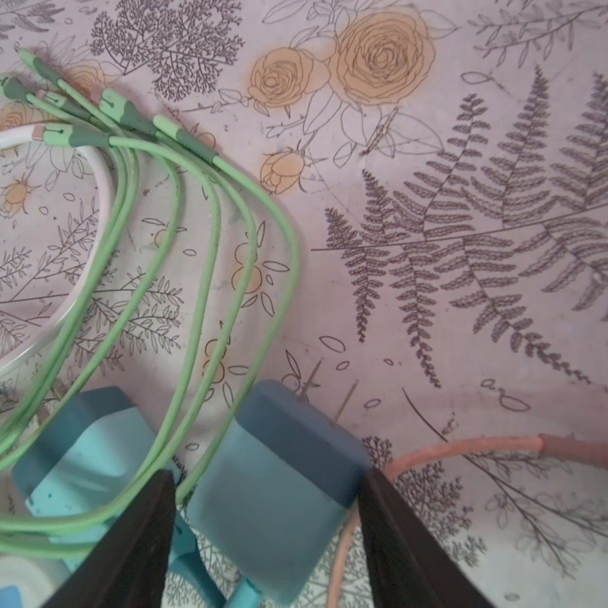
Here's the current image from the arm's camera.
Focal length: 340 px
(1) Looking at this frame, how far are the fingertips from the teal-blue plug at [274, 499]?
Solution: About 0.5 cm straight-line.
